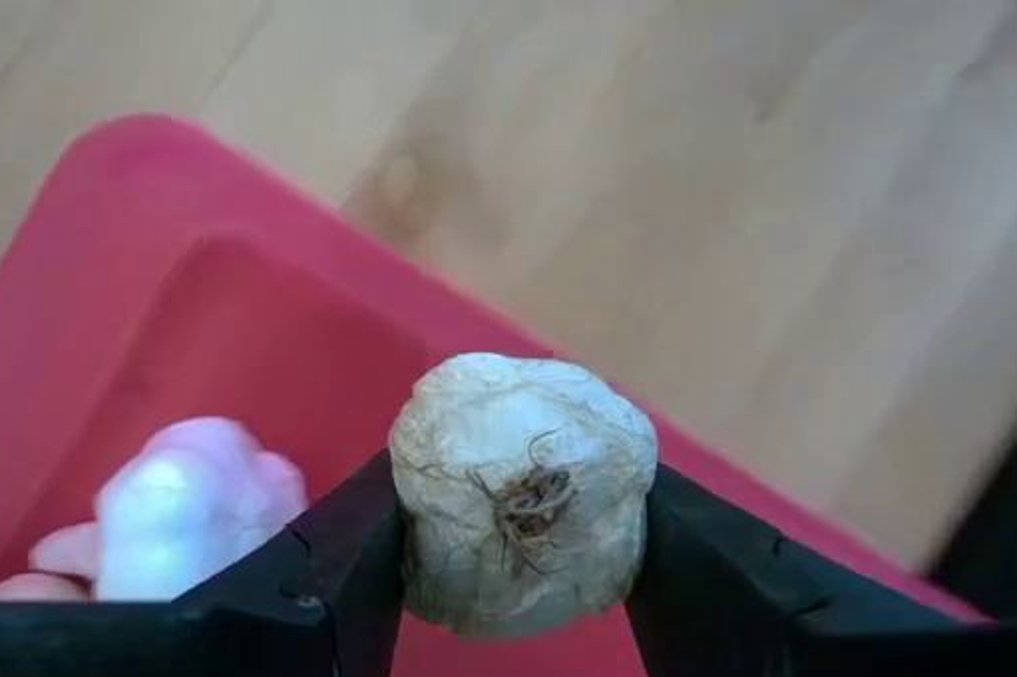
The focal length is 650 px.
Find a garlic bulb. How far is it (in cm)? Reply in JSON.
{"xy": [520, 441], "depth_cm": 8.8}
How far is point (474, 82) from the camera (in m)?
0.194
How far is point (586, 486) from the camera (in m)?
0.086
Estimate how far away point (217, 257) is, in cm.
18.7
